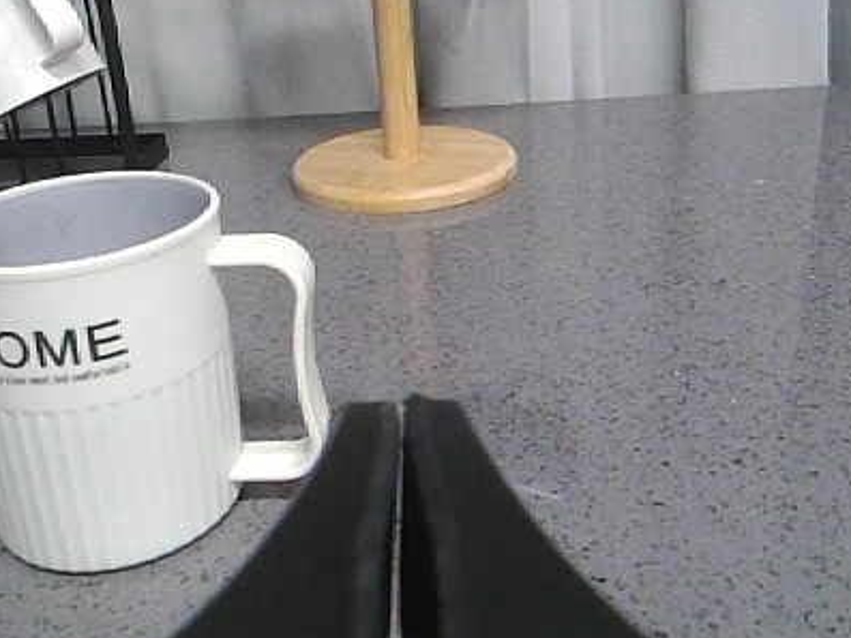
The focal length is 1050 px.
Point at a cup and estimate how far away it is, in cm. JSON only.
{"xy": [101, 369], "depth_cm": 28.1}
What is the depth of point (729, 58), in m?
0.738
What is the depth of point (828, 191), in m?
0.549
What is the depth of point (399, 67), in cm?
60.9
